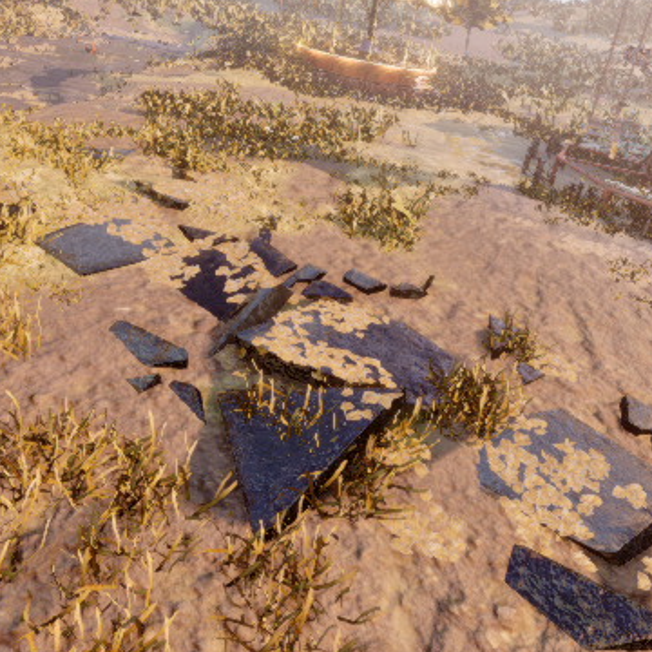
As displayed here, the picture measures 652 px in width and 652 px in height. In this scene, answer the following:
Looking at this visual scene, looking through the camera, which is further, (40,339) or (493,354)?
(493,354)

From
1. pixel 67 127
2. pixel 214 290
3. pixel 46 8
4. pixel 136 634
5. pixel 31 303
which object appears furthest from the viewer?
pixel 46 8

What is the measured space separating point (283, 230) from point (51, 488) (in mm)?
6302

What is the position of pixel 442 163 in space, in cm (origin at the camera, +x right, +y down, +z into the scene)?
(344, -475, 1614)

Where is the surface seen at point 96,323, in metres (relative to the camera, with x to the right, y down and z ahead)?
(-2.64, -0.09, 7.19)

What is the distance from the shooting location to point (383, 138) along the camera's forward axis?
1668 cm

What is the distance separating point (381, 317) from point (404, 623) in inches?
168

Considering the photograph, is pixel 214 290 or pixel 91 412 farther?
pixel 214 290

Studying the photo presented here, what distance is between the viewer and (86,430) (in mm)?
5388

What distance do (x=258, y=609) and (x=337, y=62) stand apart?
91.8ft

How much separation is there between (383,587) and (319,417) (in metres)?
1.58

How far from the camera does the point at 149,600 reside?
4417 millimetres

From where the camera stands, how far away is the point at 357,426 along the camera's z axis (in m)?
5.53

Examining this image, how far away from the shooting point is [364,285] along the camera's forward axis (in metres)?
8.74

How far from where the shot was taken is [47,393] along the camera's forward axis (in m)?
6.06

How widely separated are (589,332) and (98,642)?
7.31 metres

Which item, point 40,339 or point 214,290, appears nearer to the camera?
point 40,339

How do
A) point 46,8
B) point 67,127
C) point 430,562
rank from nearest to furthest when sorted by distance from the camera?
point 430,562, point 67,127, point 46,8

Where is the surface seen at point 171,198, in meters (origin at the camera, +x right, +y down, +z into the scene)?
(-2.67, -2.29, 10.27)

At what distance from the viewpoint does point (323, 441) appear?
5465 mm

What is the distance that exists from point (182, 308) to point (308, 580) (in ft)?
13.5

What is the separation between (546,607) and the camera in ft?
15.2

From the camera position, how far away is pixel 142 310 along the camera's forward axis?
7563mm
